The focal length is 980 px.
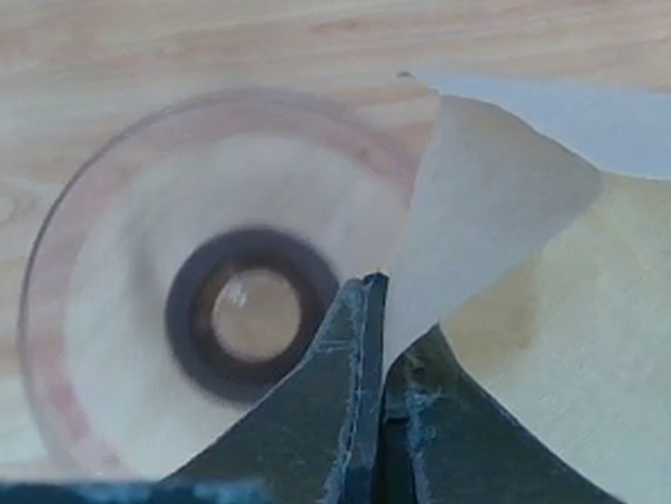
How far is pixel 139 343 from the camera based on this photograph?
321mm

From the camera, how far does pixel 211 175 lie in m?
0.33

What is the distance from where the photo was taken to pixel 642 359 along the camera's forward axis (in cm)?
16.7

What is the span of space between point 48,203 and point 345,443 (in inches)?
16.02

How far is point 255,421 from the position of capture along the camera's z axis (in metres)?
0.09

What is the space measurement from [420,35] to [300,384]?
398mm

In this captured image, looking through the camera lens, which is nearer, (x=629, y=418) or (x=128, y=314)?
(x=629, y=418)

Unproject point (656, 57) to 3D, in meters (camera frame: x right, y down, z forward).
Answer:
(0.162, -0.098, 0.479)

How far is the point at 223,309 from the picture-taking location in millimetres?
324

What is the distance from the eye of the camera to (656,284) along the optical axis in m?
0.17

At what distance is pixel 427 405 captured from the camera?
0.311 ft

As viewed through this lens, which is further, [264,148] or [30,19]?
[30,19]

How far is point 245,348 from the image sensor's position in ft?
1.06

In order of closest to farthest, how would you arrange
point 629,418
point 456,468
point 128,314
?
point 456,468 → point 629,418 → point 128,314

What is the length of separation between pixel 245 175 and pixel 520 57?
207 millimetres

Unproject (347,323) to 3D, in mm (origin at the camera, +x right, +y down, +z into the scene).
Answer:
(2, 9, 122)

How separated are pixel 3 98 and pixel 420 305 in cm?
39.7

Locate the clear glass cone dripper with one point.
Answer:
(162, 275)
